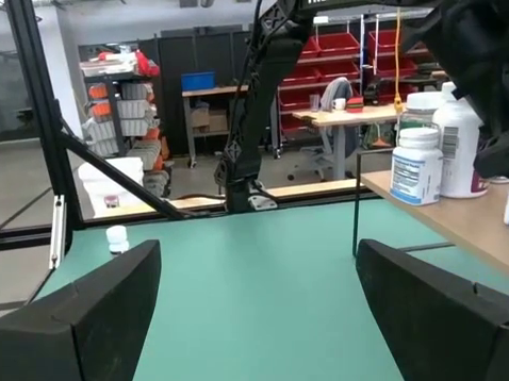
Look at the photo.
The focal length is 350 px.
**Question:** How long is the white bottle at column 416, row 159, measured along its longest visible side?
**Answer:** 0.087 meters.

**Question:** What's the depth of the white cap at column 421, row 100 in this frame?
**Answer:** 0.441 meters.

